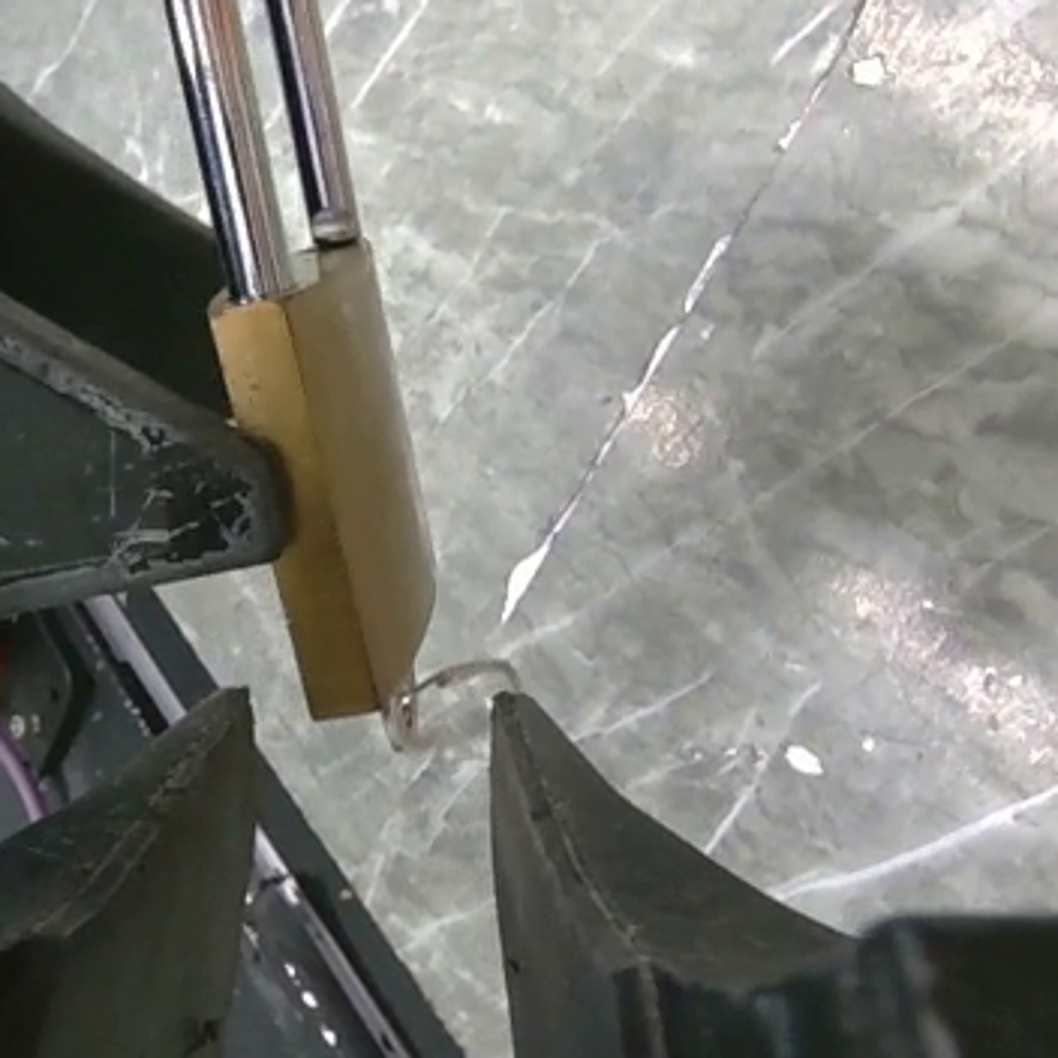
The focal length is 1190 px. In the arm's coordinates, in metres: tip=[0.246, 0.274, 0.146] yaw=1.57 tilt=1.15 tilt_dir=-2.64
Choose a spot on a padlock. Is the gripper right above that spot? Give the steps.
Padlock: pixel (302, 335)
Spot straight below the gripper: (370, 717)
Offset right in the picture ≈ 0.012 m (measured in the arm's xy plane; from this camera angle, the point appears left of the landing spot)
Offset up in the picture ≈ 0.043 m
Picture right, in the arm's axes = (cos(yaw), sin(yaw)) = (cos(1.57), sin(1.57)) = (0.001, 1.000)
Picture up, in the arm's axes = (-sin(yaw), cos(yaw)) = (-1.000, 0.001)
Move = offset right · picture right + offset up · picture up = 0.012 · (0.001, 1.000) + 0.043 · (-1.000, 0.001) = (-0.043, 0.012) m
Target = tip + move = (0.246, 0.274) + (-0.043, 0.012) = (0.203, 0.286) m
Length of the move = √((-0.043)² + 0.012²) = 0.045 m
Lined up (within 0.02 m)? 0.045 ≥ 0.02, so no
